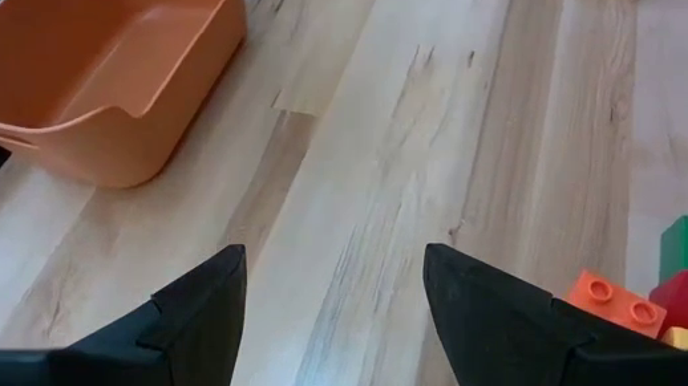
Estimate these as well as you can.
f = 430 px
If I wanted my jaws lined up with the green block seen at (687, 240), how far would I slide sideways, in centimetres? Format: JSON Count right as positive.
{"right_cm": 16.0}

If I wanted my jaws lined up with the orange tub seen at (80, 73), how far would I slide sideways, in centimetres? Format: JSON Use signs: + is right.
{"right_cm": -18.7}

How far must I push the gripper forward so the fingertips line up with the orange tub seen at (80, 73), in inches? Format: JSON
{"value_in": 10.4}

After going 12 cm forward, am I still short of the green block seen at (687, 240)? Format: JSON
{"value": false}

